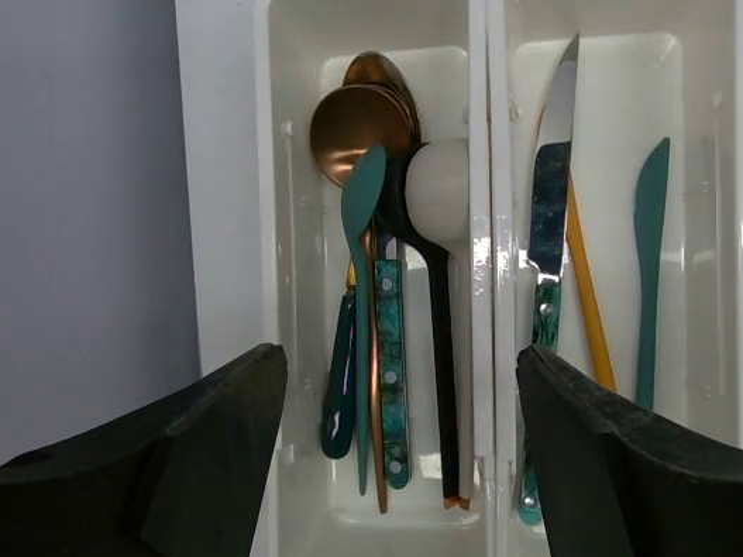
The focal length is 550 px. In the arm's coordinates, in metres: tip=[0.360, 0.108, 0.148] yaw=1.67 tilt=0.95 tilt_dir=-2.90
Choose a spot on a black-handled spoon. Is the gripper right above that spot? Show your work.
Black-handled spoon: at (441, 353)
Going straight down, the gripper lands at: (456, 334)
Offset right in the picture ≈ -0.007 m
Offset up in the picture ≈ -0.008 m
Picture right, in the arm's axes = (cos(yaw), sin(yaw)) = (cos(1.67), sin(1.67)) = (-0.099, 0.995)
Picture up, in the arm's axes = (-sin(yaw), cos(yaw)) = (-0.995, -0.099)
Move = offset right * picture right + offset up * picture up = -0.007 * (-0.099, 0.995) + (-0.008) * (-0.995, -0.099) = (0.009, -0.006) m
New position = tip + move = (0.360, 0.108) + (0.009, -0.006) = (0.369, 0.102) m
Distance to move = sqrt(0.009^2 + (-0.006)^2) = 0.011 m
Lined up (within 0.02 m)? 0.011 < 0.02, so yes
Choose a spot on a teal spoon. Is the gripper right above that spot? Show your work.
Teal spoon: at (365, 203)
Going straight down, the gripper lands at: (456, 334)
Offset right in the picture ≈ -0.035 m
Offset up in the picture ≈ 0.059 m
Picture right, in the arm's axes = (cos(yaw), sin(yaw)) = (cos(1.67), sin(1.67)) = (-0.099, 0.995)
Picture up, in the arm's axes = (-sin(yaw), cos(yaw)) = (-0.995, -0.099)
Move = offset right * picture right + offset up * picture up = -0.035 * (-0.099, 0.995) + 0.059 * (-0.995, -0.099) = (-0.055, -0.041) m
New position = tip + move = (0.360, 0.108) + (-0.055, -0.041) = (0.305, 0.067) m
Distance to move = sqrt((-0.055)^2 + (-0.041)^2) = 0.069 m
Lined up (within 0.02 m)? 0.069 >= 0.02, so no
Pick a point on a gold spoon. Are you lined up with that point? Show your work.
Gold spoon: at (358, 136)
Going straight down, the gripper lands at: (456, 334)
Offset right in the picture ≈ -0.042 m
Offset up in the picture ≈ 0.094 m
Picture right, in the arm's axes = (cos(yaw), sin(yaw)) = (cos(1.67), sin(1.67)) = (-0.099, 0.995)
Picture up, in the arm's axes = (-sin(yaw), cos(yaw)) = (-0.995, -0.099)
Move = offset right * picture right + offset up * picture up = -0.042 * (-0.099, 0.995) + 0.094 * (-0.995, -0.099) = (-0.089, -0.051) m
New position = tip + move = (0.360, 0.108) + (-0.089, -0.051) = (0.271, 0.057) m
Distance to move = sqrt((-0.089)^2 + (-0.051)^2) = 0.103 m
Lined up (within 0.02 m)? 0.103 >= 0.02, so no
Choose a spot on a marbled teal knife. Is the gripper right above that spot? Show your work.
Marbled teal knife: at (549, 217)
Going straight down, the gripper lands at: (456, 334)
Offset right in the picture ≈ 0.045 m
Offset up in the picture ≈ 0.056 m
Picture right, in the arm's axes = (cos(yaw), sin(yaw)) = (cos(1.67), sin(1.67)) = (-0.099, 0.995)
Picture up, in the arm's axes = (-sin(yaw), cos(yaw)) = (-0.995, -0.099)
Move = offset right * picture right + offset up * picture up = 0.045 * (-0.099, 0.995) + 0.056 * (-0.995, -0.099) = (-0.060, 0.039) m
New position = tip + move = (0.360, 0.108) + (-0.060, 0.039) = (0.300, 0.147) m
Distance to move = sqrt((-0.060)^2 + 0.039^2) = 0.072 m
Lined up (within 0.02 m)? 0.072 >= 0.02, so no
